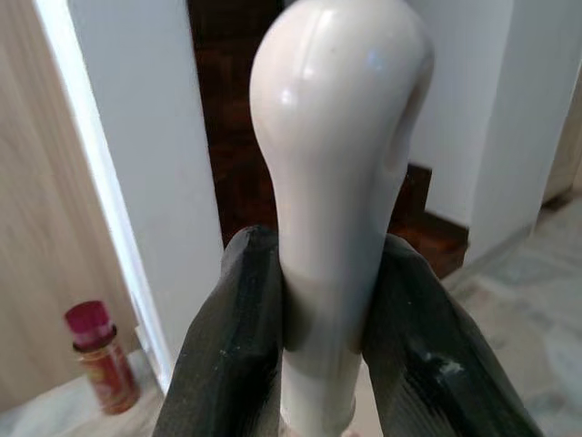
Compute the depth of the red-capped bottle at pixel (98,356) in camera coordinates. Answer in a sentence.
The red-capped bottle at pixel (98,356) has a depth from the camera of 85.1 centimetres.
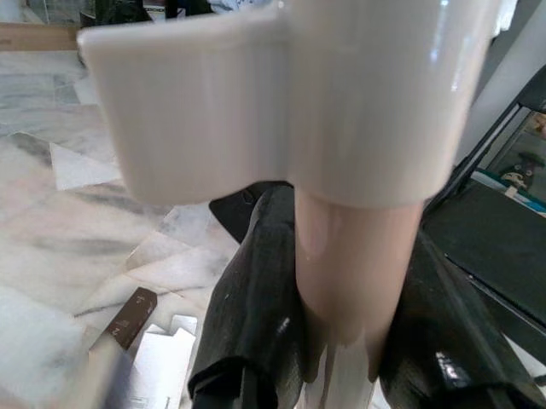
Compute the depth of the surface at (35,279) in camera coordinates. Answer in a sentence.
The surface at (35,279) has a depth from the camera of 74.4 centimetres.
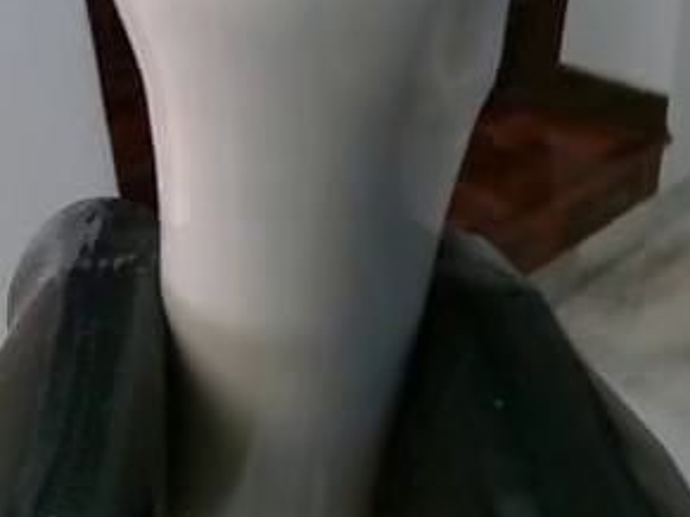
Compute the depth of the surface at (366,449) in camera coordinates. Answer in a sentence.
The surface at (366,449) has a depth from the camera of 7.8 centimetres.
